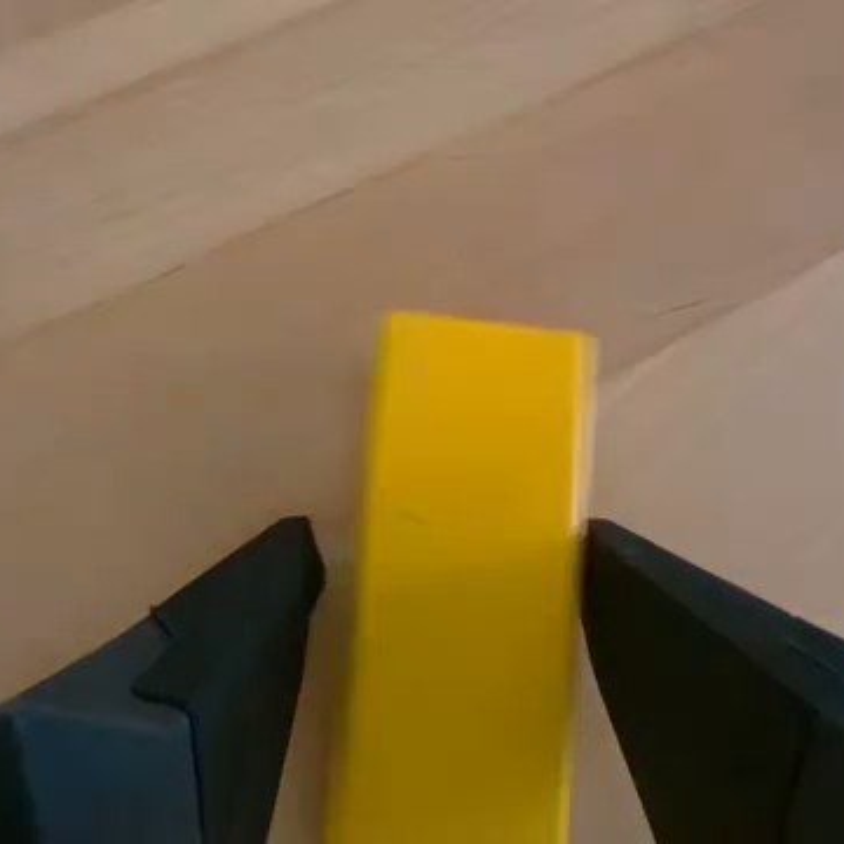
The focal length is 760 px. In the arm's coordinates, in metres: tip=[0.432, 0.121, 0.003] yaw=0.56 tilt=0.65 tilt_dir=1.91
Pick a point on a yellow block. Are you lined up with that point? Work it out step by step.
Yellow block: pixel (460, 563)
Where the gripper would land if it went straight down: (431, 561)
Gap right in the picture ≈ 0.000 m
Gap up in the picture ≈ -0.002 m
Picture right, in the arm's axes = (cos(yaw), sin(yaw)) = (cos(0.56), sin(0.56)) = (0.847, 0.531)
Picture up, in the arm's axes = (-sin(yaw), cos(yaw)) = (-0.531, 0.847)
Move = gap right · picture right + gap up · picture up = 0.000 · (0.847, 0.531) + (-0.002) · (-0.531, 0.847) = (0.001, -0.002) m
Target = tip + move = (0.432, 0.121) + (0.001, -0.002) = (0.433, 0.119) m
Distance to move = √(0.001² + (-0.002)²) = 0.002 m
Lined up (within 0.02 m)? 0.002 < 0.02, so yes
